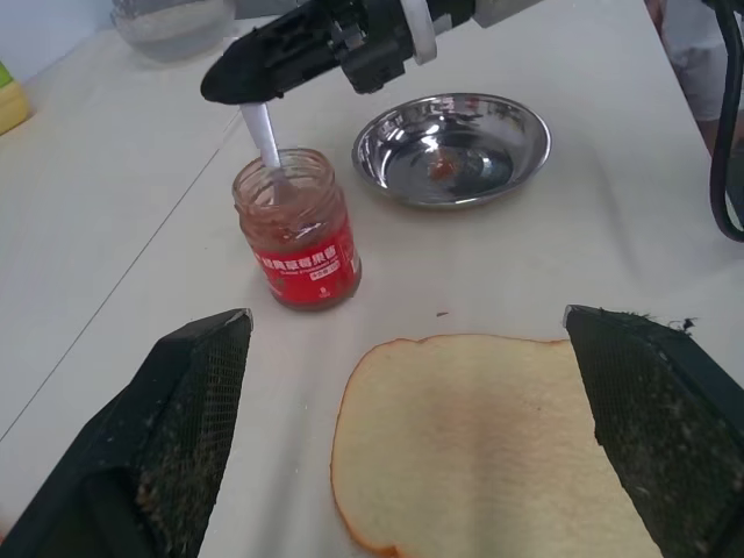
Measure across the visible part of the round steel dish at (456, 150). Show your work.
Real size ≈ 14.1 cm
Edge pixels: (352, 160), (550, 142)
Size in pixels = √((550 − 352)² + (160 − 142)²) = 199 px
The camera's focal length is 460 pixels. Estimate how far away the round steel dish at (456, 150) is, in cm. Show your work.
Distance from the camera = focal length × real size / size in pixels = 460 × 14.1 / 199 = 32.6 cm
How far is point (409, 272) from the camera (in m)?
0.298
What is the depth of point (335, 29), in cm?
20.3
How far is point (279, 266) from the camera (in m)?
0.250
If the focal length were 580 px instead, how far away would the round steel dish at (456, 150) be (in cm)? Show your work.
Distance from the camera = focal length × real size / size in pixels = 580 × 14.1 / 199 = 41.1 cm
